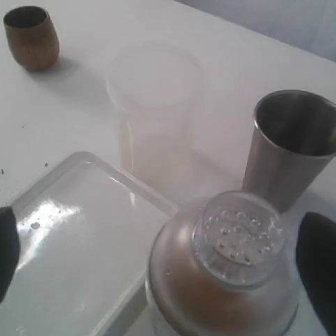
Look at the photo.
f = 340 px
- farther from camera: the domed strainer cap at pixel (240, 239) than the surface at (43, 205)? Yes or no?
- no
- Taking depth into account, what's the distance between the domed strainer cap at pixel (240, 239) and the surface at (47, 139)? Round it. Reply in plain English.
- About 37 centimetres apart.
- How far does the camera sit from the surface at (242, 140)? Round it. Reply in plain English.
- 48 centimetres from the camera.
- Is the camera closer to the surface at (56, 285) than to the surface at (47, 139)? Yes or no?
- yes
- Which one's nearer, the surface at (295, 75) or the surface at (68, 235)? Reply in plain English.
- Pretty sure it's the surface at (68, 235).
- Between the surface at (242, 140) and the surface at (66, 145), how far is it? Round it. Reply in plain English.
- 24 centimetres or so.
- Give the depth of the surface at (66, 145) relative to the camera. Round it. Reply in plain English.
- It's roughly 47 centimetres from the lens.
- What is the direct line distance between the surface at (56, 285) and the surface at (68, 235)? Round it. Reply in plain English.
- Just about 6 centimetres.
